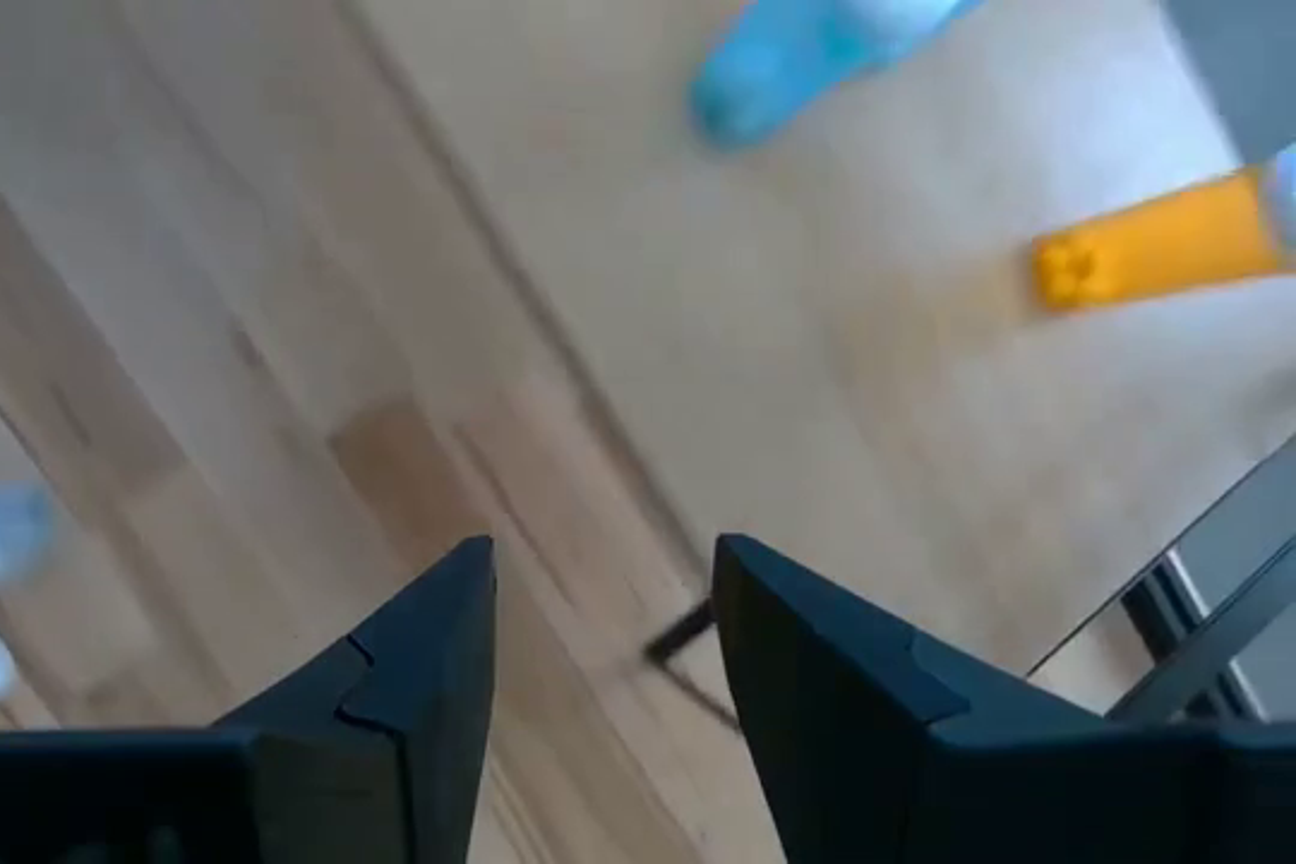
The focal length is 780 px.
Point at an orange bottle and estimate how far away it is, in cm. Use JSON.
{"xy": [1165, 243], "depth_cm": 17.2}
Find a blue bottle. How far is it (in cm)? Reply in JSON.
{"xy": [790, 58], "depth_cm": 15.4}
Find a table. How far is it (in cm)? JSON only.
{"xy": [195, 313], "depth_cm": 29.0}
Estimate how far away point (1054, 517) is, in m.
0.202
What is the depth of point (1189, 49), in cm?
21.5
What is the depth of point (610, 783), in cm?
32.5
